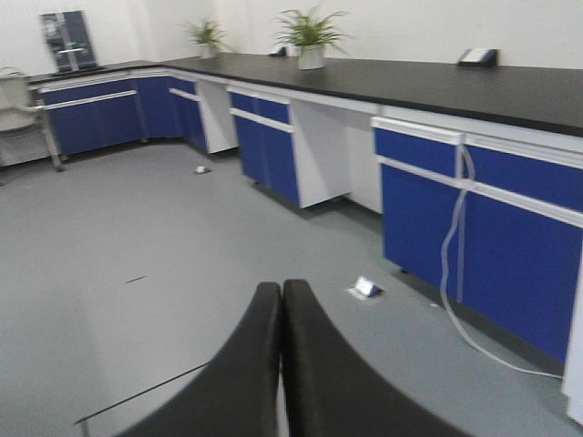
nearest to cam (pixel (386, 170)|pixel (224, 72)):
Pixel (386, 170).
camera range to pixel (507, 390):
1.28 meters.
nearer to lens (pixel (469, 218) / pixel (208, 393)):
Pixel (208, 393).
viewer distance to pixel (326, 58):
2.79 meters.
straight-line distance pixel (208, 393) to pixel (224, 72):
2.87 meters.
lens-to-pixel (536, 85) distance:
1.43 meters.
